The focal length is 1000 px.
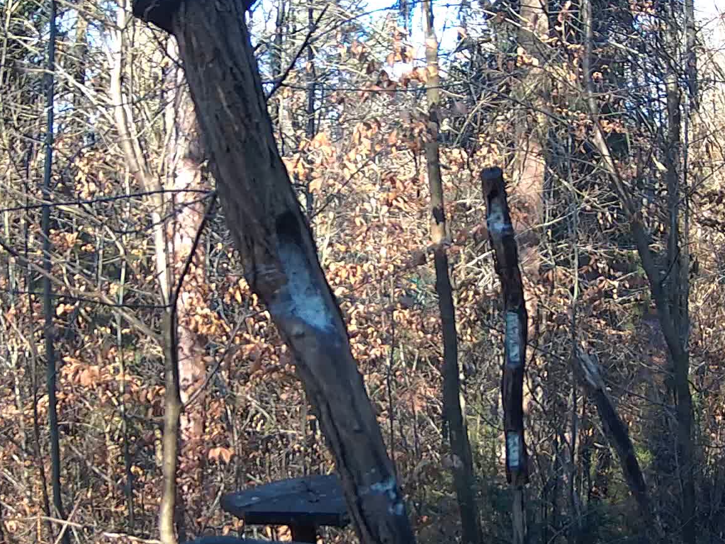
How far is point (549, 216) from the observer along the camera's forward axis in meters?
11.4

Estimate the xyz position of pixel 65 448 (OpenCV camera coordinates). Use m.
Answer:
(-3.05, 1.81, 10.44)

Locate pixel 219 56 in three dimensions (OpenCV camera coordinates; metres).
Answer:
(-0.55, -0.83, 3.88)

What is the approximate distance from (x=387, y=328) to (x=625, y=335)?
261cm

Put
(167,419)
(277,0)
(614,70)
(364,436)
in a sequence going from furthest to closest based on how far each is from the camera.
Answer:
1. (614,70)
2. (277,0)
3. (167,419)
4. (364,436)

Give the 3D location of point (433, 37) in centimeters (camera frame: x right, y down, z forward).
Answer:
(59, -193, 822)

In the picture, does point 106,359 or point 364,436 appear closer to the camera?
point 364,436

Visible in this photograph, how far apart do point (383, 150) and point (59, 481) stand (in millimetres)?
4189

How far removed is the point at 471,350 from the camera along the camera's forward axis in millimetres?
10846

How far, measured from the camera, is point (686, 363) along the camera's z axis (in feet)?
27.5

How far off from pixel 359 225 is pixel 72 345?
348cm

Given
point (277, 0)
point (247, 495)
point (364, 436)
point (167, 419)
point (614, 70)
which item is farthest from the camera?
point (614, 70)

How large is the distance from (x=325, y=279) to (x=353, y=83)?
209 inches

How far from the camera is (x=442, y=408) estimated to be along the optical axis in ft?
35.3

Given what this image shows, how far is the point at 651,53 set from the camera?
9002 millimetres

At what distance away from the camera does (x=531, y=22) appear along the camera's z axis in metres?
9.56

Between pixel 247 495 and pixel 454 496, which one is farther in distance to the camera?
pixel 454 496

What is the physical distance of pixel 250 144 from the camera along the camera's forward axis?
12.6 feet

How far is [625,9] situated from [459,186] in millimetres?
2603

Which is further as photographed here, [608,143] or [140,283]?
[608,143]

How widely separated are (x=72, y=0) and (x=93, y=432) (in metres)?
4.43

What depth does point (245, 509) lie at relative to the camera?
464 centimetres

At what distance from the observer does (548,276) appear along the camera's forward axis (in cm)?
1028
